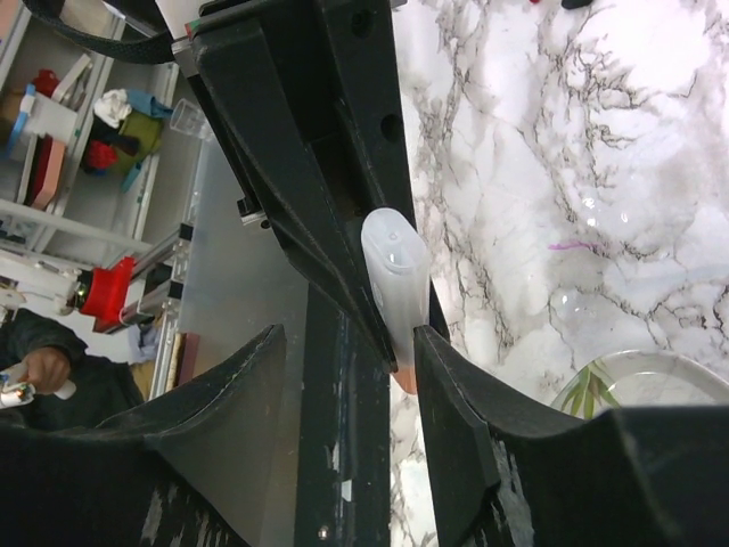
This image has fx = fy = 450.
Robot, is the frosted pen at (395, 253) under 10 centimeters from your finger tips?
Yes
